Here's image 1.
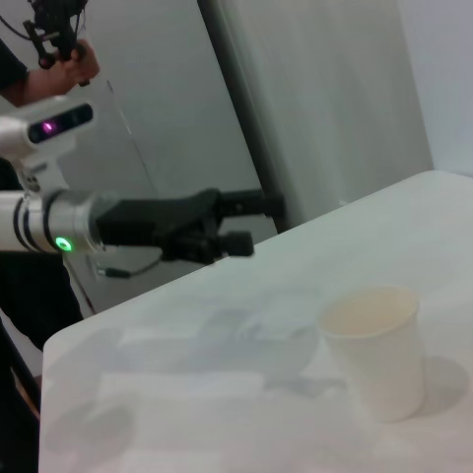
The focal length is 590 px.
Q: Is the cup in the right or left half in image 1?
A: right
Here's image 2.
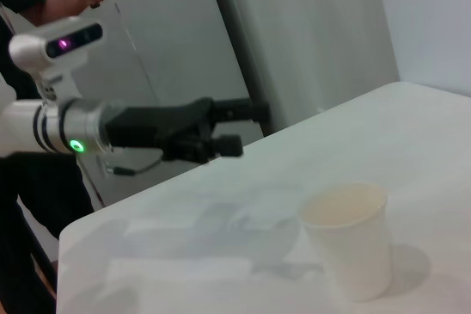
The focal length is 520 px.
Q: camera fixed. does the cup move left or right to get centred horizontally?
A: left
